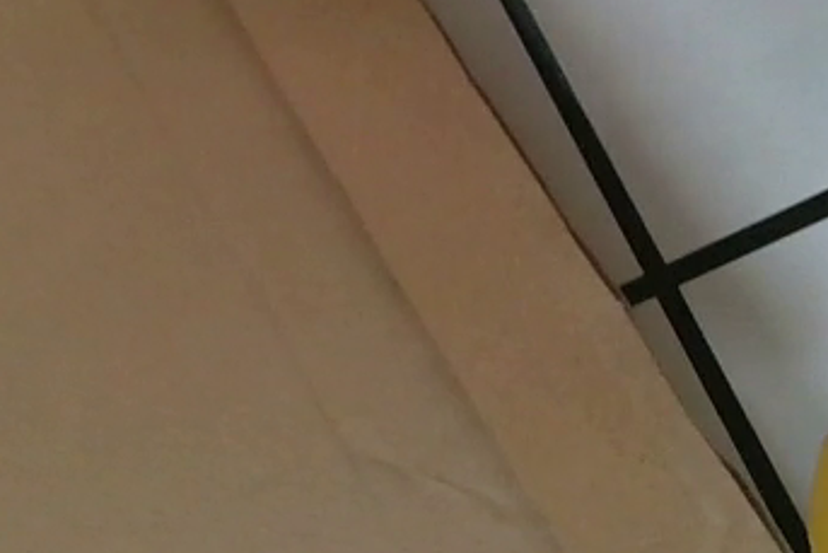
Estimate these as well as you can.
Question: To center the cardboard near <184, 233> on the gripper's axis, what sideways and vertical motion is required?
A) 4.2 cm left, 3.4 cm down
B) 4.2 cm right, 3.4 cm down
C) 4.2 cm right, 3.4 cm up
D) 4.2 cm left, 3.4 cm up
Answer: A) 4.2 cm left, 3.4 cm down

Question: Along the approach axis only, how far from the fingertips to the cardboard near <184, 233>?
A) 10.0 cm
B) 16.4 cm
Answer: A) 10.0 cm

